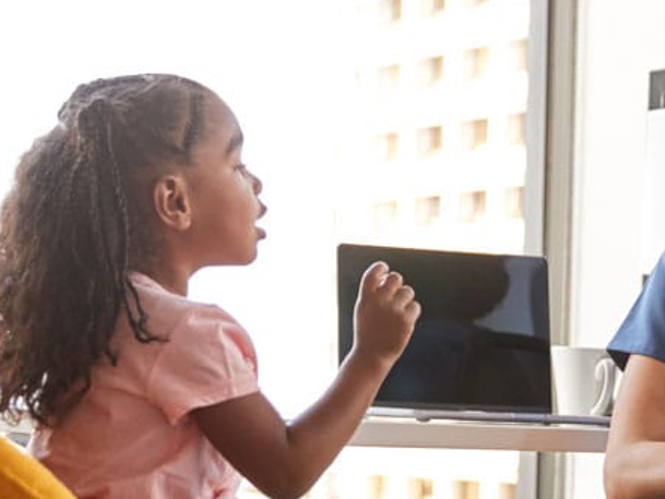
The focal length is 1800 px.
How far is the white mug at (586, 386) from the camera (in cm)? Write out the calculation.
Opposite edges: (585, 346), (585, 417)
True size ~ 11.4 cm
Size in pixels = 417 - 346 = 71 px
Distance = focal length * true size / size in pixels = 1800 * 11.4 / 71 = 289.0 cm
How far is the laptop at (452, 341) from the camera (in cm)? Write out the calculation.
Opposite edges: (338, 329), (550, 329)
True size ~ 32.8 cm
Size in pixels = 550 - 338 = 212 px
Distance = focal length * true size / size in pixels = 1800 * 32.8 / 212 = 278.5 cm
